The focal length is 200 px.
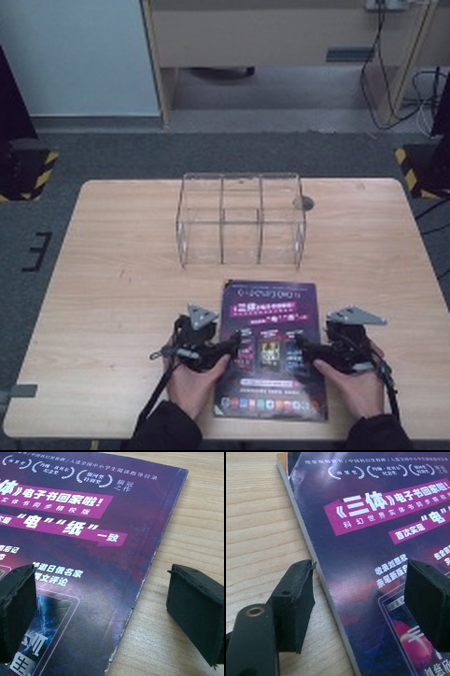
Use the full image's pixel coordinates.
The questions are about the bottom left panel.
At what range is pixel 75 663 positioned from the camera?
3.53 inches

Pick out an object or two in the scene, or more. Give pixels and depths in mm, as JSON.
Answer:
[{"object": "purple magazine", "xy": [74, 541], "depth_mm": 124}]

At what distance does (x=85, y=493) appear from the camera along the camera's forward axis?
0.147m

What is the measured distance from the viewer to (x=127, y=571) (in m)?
0.112

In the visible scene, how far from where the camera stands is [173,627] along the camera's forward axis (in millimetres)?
105

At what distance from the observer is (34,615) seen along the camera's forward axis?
10.0cm

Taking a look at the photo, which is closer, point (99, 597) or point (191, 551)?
point (99, 597)

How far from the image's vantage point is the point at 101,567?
114 mm

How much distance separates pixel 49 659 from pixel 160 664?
0.166 ft

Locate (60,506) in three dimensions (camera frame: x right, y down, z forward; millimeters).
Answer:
(-37, -41, 141)

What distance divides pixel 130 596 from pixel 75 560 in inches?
1.47

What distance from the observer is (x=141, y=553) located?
0.119 meters

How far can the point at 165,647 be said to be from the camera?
0.100 meters

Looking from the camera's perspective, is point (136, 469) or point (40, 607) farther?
point (136, 469)

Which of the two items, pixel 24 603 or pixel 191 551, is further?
pixel 191 551

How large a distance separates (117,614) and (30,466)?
0.146 metres

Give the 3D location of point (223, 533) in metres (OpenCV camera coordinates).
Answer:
(0.067, -0.018, 0.133)

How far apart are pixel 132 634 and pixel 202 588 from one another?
0.045 m
